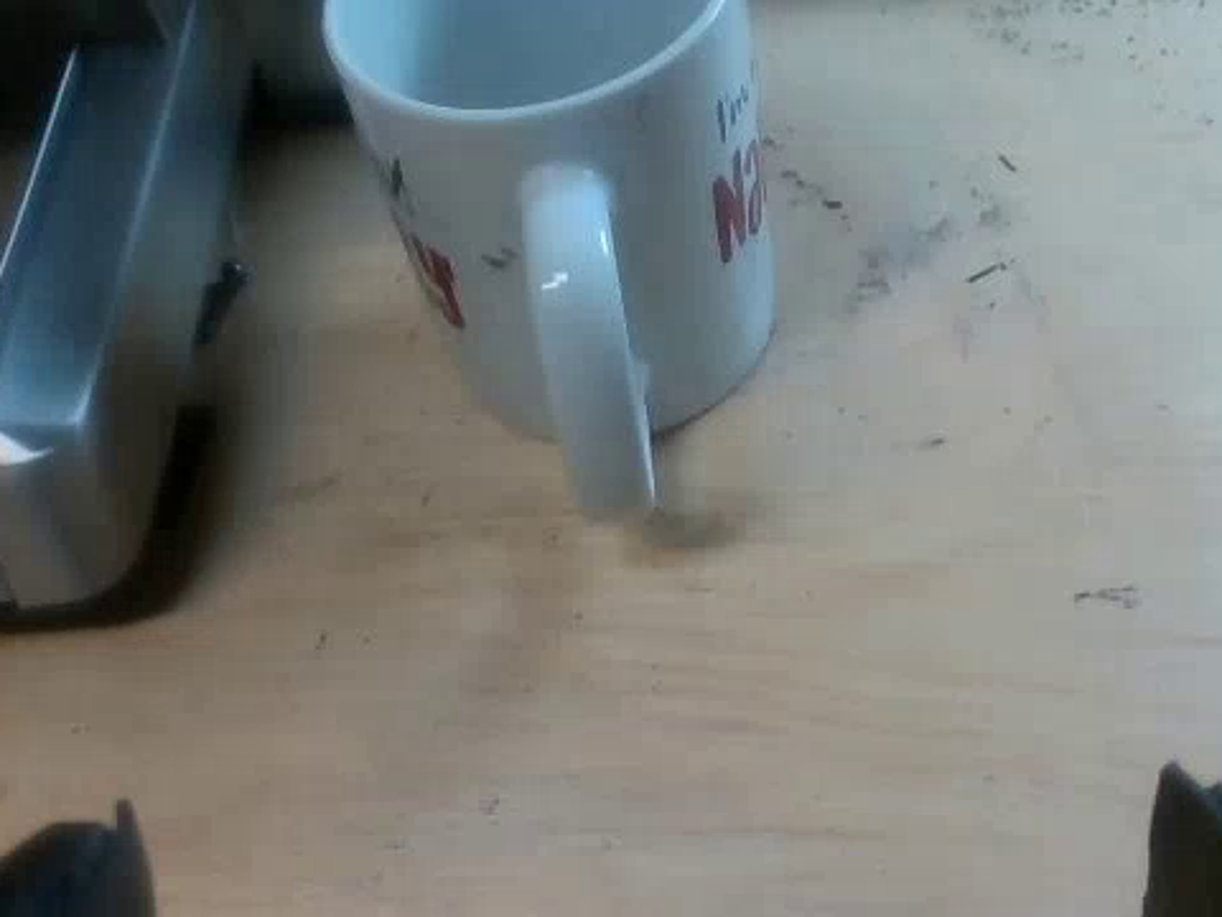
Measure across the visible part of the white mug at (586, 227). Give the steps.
Actual size ≈ 7.7 cm
Opposite edges: (406, 244), (766, 211)
Apparent size = sqrt((766 - 406)^2 + (244 - 211)^2) = 362 px
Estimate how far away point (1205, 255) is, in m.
0.359
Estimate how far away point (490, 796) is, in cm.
31.1
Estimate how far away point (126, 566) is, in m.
0.333
